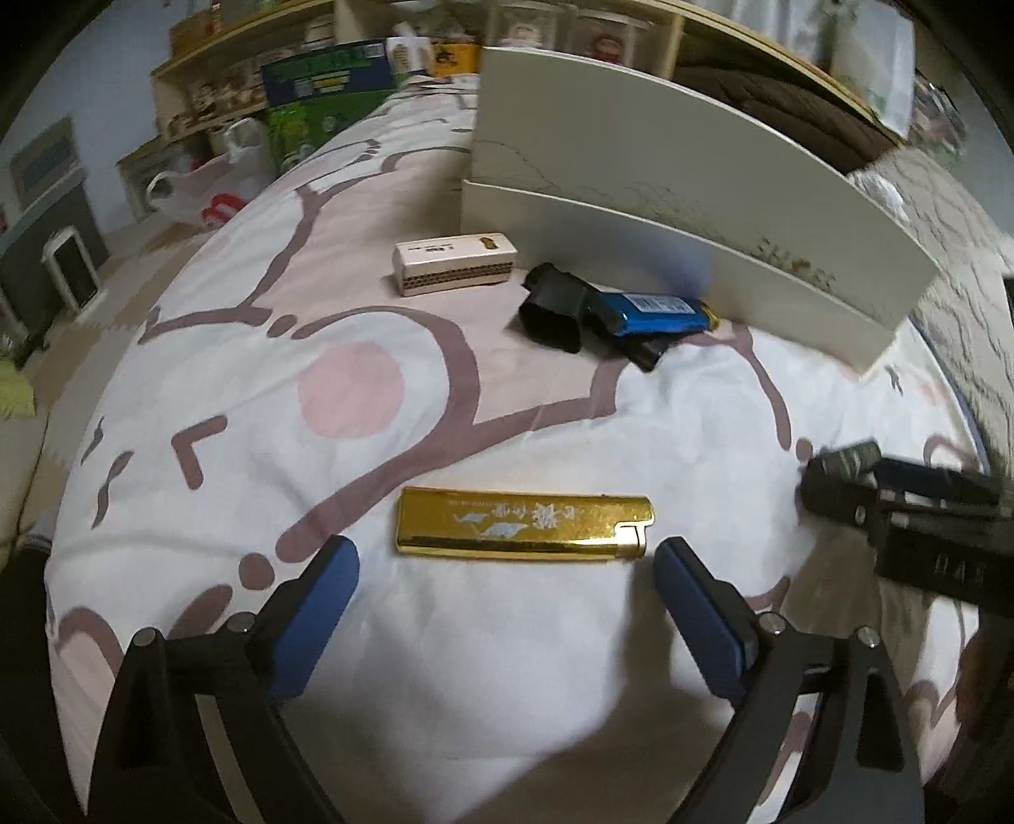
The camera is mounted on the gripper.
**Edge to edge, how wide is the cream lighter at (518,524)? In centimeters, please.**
2.0 cm

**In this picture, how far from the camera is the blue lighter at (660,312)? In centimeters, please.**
15.6 cm

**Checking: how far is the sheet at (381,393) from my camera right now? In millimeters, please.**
136 mm

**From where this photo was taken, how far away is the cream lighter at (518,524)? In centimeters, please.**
11.1 cm

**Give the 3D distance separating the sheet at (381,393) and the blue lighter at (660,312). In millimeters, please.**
122 mm

